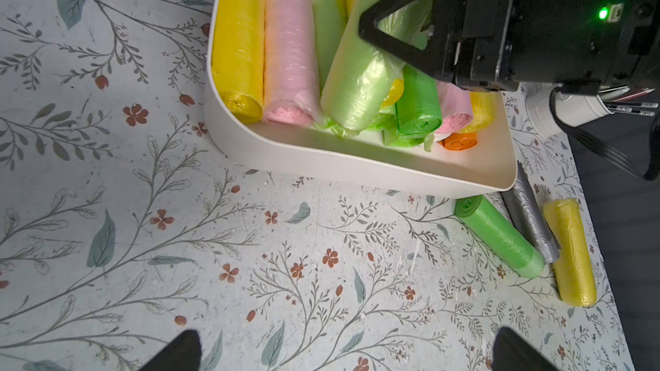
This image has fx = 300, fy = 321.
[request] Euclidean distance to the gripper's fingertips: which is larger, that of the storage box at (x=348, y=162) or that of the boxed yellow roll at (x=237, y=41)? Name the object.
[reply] boxed yellow roll
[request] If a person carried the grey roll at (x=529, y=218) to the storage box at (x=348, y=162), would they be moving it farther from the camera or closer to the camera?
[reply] closer
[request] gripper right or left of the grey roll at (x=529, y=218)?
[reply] left
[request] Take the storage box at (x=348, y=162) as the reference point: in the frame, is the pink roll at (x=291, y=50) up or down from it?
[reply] up
